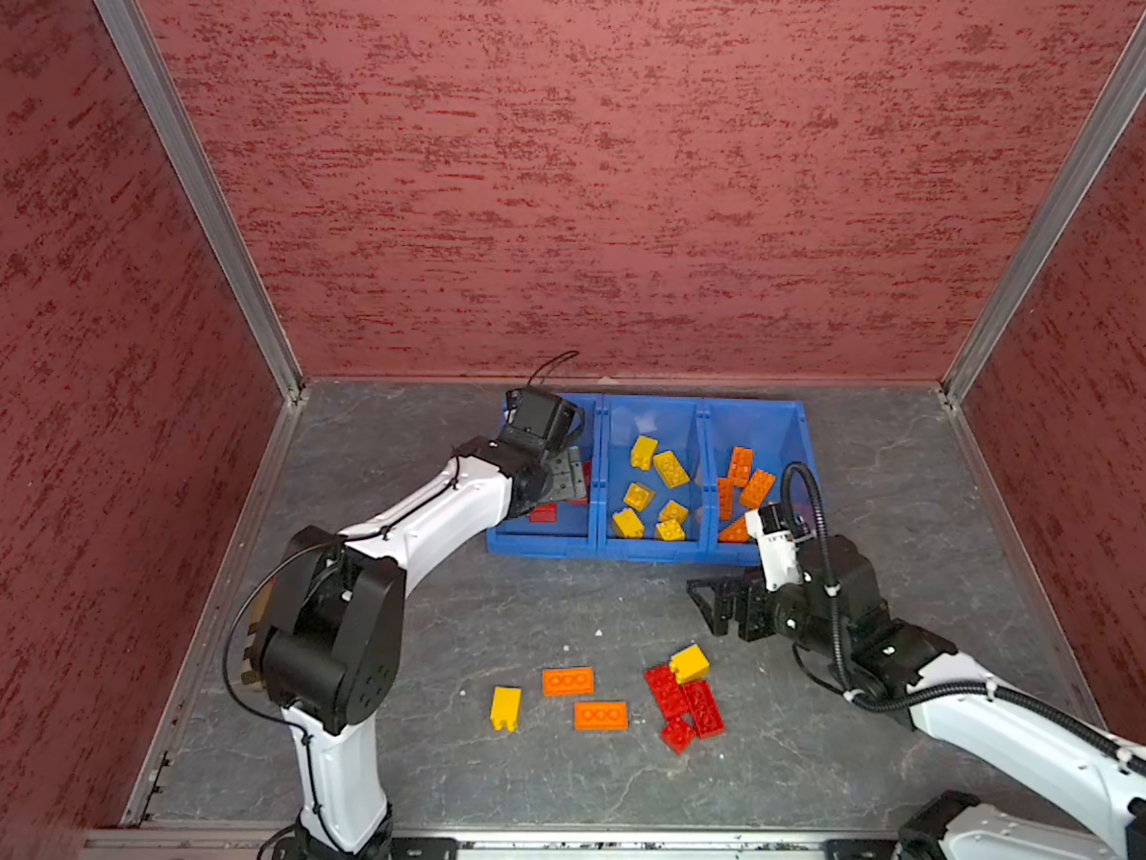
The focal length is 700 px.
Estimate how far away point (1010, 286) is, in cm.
108.1
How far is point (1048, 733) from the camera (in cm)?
50.3
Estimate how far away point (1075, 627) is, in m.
0.986
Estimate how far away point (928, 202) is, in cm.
99.1
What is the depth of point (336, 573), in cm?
54.5
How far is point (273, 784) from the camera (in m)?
0.826
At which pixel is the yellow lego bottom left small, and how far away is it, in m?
(506, 704), 0.859 m
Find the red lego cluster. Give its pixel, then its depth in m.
(688, 709), 0.863 m
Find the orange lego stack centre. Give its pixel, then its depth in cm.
(587, 716), 86.8 cm
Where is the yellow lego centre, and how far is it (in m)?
(690, 664), 0.891 m
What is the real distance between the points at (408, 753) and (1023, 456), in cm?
100.1
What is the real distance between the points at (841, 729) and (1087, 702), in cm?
36.1
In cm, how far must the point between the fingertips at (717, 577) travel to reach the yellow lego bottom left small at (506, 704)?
30.3
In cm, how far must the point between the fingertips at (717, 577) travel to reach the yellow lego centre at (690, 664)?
12.6
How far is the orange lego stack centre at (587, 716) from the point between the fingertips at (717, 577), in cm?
23.7
